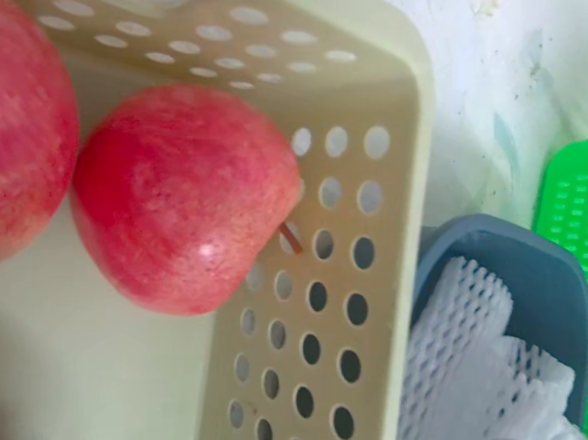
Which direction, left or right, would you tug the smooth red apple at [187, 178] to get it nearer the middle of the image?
Right

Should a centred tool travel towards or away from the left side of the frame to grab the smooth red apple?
Towards

